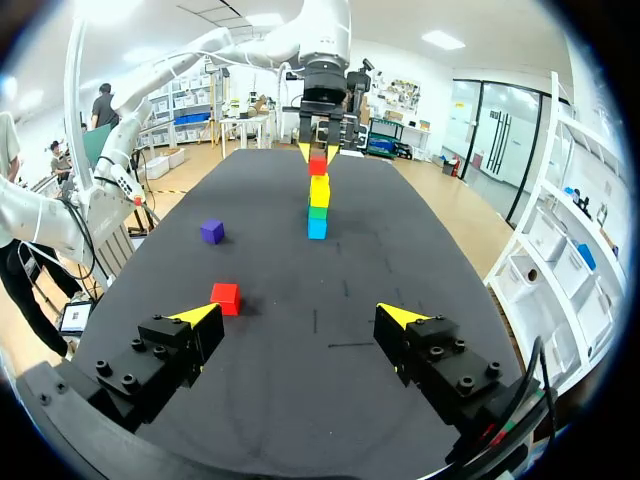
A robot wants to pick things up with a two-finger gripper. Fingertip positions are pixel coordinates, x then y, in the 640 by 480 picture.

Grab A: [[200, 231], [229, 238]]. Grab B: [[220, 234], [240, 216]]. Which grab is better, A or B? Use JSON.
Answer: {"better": "A", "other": "finger_hits_object"}

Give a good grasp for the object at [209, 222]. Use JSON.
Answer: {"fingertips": [[202, 245], [224, 225]]}

